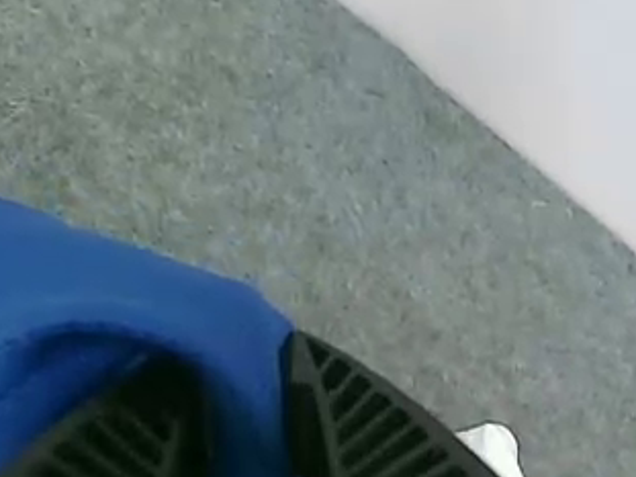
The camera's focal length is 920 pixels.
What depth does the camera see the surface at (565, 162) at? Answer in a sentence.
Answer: It's roughly 581 mm from the lens.
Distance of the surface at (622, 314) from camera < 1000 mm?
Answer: yes
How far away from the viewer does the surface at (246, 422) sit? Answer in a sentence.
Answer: It's 126 mm away.
